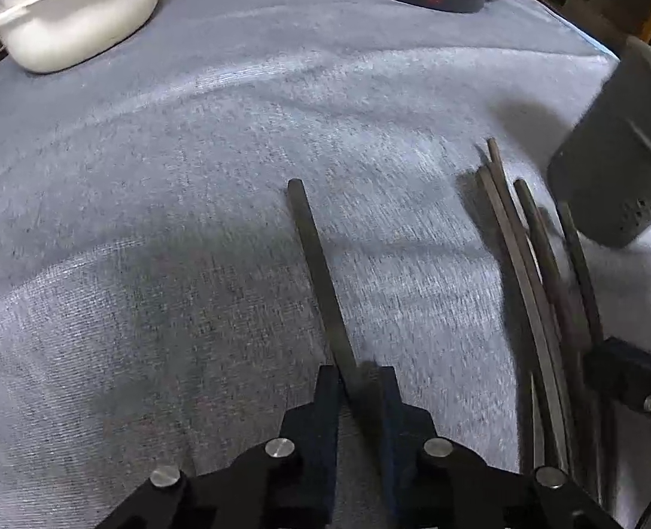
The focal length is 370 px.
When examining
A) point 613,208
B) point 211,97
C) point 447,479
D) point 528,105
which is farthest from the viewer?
point 528,105

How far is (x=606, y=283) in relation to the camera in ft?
0.501

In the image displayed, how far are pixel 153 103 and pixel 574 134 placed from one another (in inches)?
9.57

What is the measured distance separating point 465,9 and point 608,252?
0.965ft

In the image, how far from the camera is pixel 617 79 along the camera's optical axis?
11.5 centimetres

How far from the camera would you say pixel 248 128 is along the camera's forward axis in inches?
7.19

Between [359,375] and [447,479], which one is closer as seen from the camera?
[447,479]

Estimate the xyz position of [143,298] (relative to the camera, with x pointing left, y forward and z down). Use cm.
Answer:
(7.3, 13.5, 1.3)

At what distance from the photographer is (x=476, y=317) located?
0.140 meters

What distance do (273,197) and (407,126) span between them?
0.087 meters

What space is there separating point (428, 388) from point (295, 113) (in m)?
0.152

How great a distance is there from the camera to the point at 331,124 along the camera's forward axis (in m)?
0.186

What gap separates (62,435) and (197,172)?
0.435ft

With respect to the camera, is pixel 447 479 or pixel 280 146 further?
pixel 280 146

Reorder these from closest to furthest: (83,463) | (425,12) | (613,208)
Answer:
(83,463) < (613,208) < (425,12)

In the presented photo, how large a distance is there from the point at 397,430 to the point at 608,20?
305.9 cm

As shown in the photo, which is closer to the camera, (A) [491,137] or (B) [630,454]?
(B) [630,454]

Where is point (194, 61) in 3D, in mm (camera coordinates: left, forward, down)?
(92, 216, -141)

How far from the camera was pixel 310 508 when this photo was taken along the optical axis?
0.199ft

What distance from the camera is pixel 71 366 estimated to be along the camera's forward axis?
119 millimetres

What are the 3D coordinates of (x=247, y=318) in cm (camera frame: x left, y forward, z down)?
(2.9, 13.5, 2.0)

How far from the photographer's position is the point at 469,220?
6.39 inches

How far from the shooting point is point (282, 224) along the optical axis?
0.509ft
